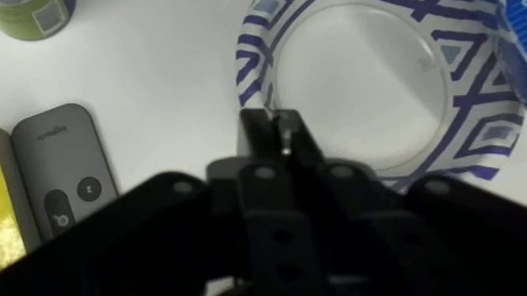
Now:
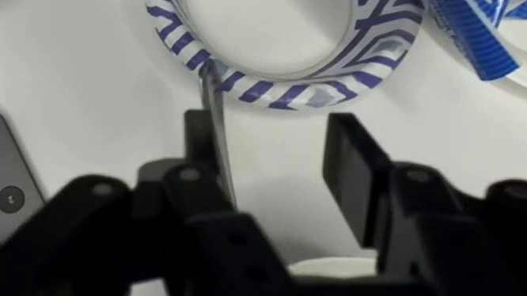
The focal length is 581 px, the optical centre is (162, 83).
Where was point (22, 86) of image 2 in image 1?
[109, 88]
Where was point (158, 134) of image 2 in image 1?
[227, 145]
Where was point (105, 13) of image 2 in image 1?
[191, 27]
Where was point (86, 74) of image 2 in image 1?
[167, 83]
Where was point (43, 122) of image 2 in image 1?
[124, 122]
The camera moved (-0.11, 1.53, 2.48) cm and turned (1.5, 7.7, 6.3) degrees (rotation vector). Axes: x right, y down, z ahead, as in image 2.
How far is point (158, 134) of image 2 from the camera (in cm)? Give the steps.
Match in image 1: (227, 145)
Lens distortion: small
Without the rotation = (227, 145) rotated by (-1.5, -7.7, -6.3) degrees = (156, 157)
Disparity in y = 157 − 134 = 23 px
Pixels from centre = 157 − 83 = 74 px
Depth = (focal length × move down − pixels from centre × move ahead) / disparity = (581 × 1.53 − 74 × 2.48) / 23 = (888.93 − 183.52) / 23 = 705.41 / 23 = 30.7 cm
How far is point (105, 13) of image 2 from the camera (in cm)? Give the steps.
Match in image 1: (191, 27)
Lens distortion: small
Without the rotation = (191, 27) rotated by (-1.5, -7.7, -6.3) degrees = (107, 44)
Disparity in y = 44 − 13 = 31 px
Pixels from centre = 44 − 83 = -39 px
Depth = (focal length × move down − pixels from centre × move ahead) / disparity = (581 × 1.53 − (-39) × 2.48) / 31 = (888.93 − (-96.72)) / 31 = 985.65 / 31 = 31.8 cm
